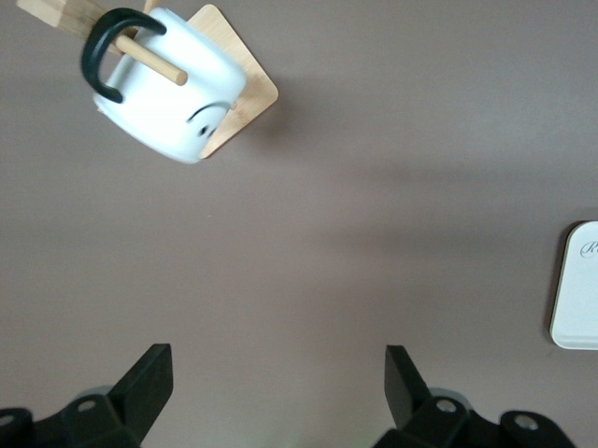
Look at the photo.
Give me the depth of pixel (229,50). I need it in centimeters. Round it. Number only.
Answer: 51
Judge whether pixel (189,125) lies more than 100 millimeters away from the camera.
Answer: yes
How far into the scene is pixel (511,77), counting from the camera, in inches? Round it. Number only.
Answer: 20
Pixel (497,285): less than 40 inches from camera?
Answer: yes
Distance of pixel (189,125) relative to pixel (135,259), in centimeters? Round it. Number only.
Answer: 41
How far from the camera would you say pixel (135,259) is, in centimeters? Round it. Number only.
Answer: 60
